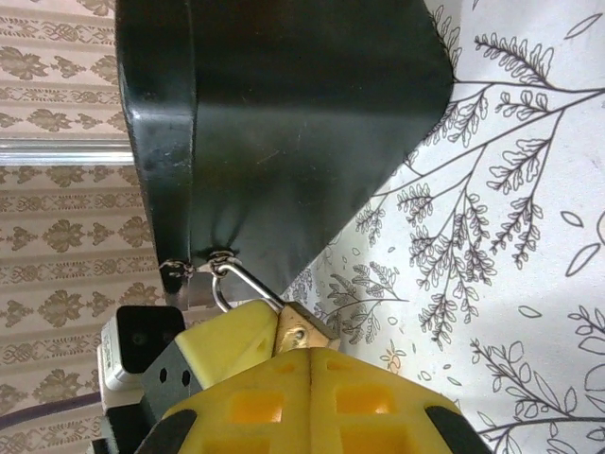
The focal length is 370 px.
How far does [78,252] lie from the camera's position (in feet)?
2.358

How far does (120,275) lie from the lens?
0.726m

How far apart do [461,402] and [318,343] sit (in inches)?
2.03

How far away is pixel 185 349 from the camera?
145 mm

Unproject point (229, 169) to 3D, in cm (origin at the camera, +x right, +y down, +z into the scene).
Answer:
(-2.2, -1.7, 10.8)

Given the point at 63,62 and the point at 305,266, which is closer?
the point at 305,266

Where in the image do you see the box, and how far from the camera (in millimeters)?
(284,123), 94 millimeters

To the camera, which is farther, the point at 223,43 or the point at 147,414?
the point at 147,414

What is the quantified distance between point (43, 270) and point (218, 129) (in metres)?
0.773

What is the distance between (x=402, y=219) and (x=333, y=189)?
2.7 cm

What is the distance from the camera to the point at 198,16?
8.0 centimetres

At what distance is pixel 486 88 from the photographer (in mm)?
93

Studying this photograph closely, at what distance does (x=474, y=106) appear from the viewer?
97 mm

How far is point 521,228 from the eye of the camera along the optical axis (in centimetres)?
8.6

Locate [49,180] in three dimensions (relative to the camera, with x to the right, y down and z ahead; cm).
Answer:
(-52.4, -9.5, 74.8)

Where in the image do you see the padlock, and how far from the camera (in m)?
[304, 332], 0.142 m

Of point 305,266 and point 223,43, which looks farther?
point 305,266

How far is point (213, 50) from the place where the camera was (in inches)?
3.09

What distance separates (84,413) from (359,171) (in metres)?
0.730
